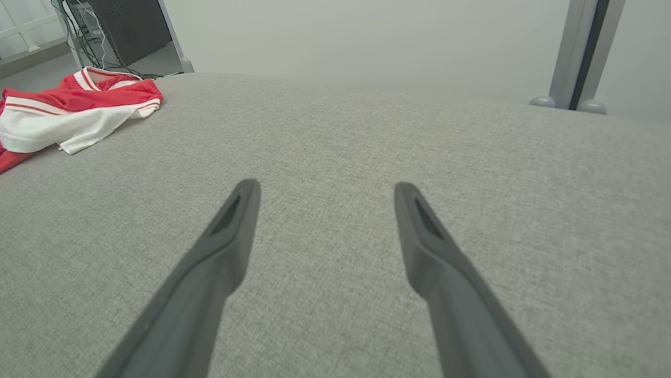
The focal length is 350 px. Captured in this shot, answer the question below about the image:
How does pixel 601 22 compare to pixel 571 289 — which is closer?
pixel 571 289

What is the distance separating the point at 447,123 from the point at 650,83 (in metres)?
0.399

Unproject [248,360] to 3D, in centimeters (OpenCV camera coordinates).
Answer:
(-3.9, 7.7, 15.5)

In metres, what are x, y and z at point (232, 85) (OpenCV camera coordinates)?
(-0.139, -0.140, 0.452)

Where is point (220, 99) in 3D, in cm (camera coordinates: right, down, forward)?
(-13.9, -10.7, 40.4)

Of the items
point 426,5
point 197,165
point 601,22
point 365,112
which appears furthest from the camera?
point 426,5

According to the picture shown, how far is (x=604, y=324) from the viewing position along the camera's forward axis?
0.144 meters

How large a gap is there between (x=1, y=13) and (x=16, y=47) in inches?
8.92

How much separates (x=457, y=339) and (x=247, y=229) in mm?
56

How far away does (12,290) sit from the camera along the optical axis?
0.212m

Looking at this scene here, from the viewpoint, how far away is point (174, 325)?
0.205ft

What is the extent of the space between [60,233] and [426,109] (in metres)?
0.320

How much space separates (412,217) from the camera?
9.2cm

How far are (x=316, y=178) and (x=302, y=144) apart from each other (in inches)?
2.05

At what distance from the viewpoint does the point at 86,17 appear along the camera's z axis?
1.668m

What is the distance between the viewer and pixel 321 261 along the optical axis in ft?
0.618

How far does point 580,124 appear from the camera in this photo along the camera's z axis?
274mm

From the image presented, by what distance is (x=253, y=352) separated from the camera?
15.8 centimetres

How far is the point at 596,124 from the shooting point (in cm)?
27.3

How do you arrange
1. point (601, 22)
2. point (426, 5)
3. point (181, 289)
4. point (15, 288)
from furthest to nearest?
point (426, 5)
point (601, 22)
point (15, 288)
point (181, 289)

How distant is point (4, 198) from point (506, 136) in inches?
17.36

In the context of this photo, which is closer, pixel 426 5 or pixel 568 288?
pixel 568 288
